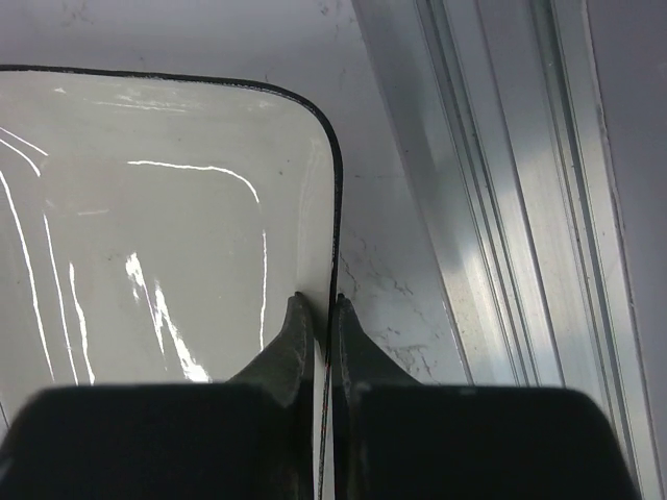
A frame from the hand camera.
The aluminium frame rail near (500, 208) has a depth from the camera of 0.146 meters.
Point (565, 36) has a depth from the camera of 0.125 meters.
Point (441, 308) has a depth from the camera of 0.158 meters.
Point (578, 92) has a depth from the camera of 0.129 meters.
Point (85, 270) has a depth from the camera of 0.174 meters.
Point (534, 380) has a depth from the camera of 0.166 meters.
